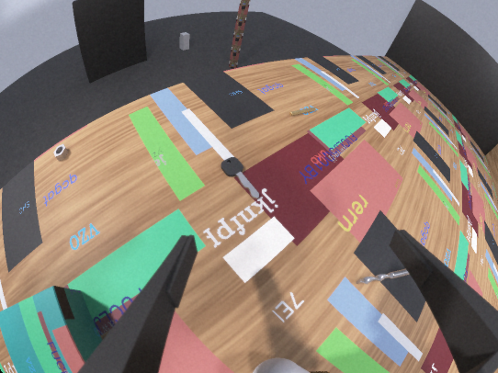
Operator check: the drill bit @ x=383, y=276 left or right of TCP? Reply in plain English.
To grasp the drill bit @ x=383, y=276, the jaws have to slide right.

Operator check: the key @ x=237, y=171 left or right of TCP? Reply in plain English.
To grasp the key @ x=237, y=171, the jaws have to slide left.

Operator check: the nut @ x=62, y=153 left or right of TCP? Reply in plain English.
To grasp the nut @ x=62, y=153, the jaws have to slide left.

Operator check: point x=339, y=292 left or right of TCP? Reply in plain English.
To grasp point x=339, y=292, the jaws have to slide right.

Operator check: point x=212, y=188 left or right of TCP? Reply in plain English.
To grasp point x=212, y=188, the jaws have to slide left.

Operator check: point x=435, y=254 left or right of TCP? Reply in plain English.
To grasp point x=435, y=254, the jaws have to slide right.

